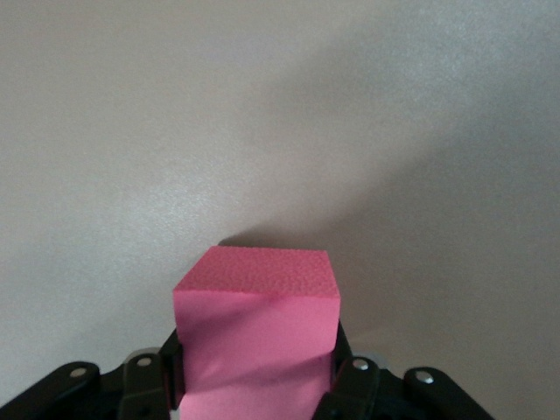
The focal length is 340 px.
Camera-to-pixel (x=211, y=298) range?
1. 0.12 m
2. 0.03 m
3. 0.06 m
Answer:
1
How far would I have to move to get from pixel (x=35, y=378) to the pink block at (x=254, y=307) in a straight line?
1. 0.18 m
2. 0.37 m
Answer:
1
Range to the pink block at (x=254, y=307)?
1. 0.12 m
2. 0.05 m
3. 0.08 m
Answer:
1
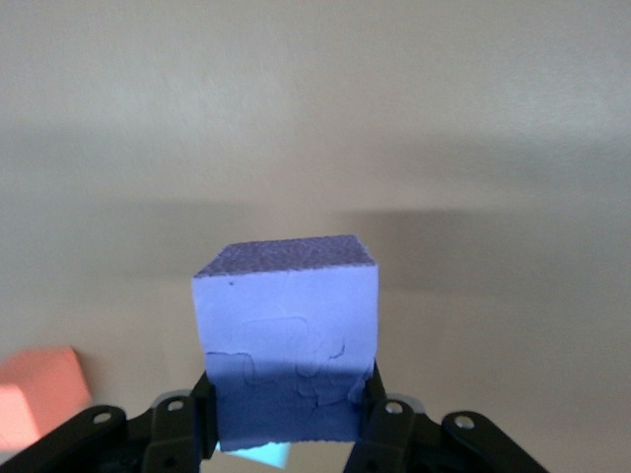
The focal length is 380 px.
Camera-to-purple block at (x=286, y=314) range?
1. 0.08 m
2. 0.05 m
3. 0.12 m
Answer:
3
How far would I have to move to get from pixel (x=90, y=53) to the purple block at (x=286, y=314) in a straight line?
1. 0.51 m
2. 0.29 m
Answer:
2
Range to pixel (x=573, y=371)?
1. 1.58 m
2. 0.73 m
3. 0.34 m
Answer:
3
